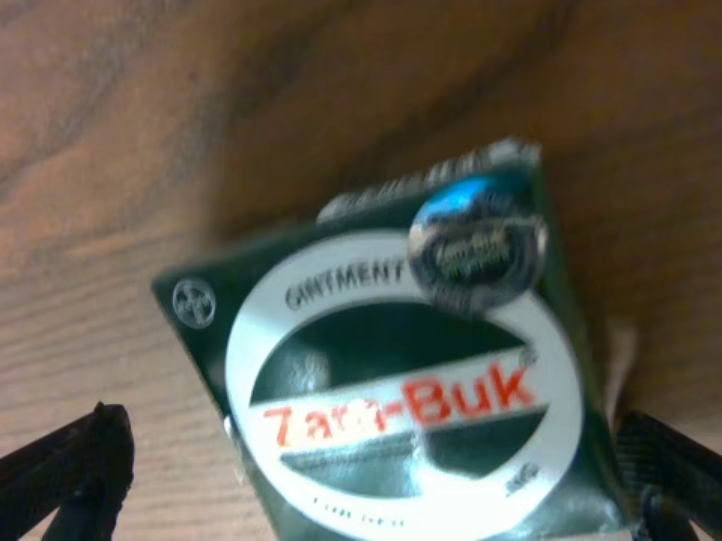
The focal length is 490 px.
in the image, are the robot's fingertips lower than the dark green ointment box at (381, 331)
yes
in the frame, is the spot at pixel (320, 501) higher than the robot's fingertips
no
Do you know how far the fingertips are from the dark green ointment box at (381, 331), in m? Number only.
0.035
